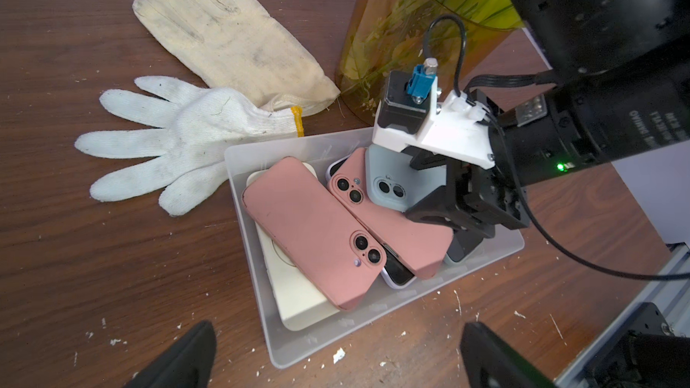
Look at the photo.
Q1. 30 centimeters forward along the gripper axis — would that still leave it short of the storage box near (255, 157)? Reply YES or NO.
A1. NO

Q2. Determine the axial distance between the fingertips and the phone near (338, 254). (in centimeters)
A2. Approx. 12.7 centimeters.

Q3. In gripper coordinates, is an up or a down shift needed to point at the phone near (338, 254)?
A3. Move down.

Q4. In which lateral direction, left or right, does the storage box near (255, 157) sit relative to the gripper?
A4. Left, that's it.

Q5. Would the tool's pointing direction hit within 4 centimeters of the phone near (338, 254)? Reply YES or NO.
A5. NO

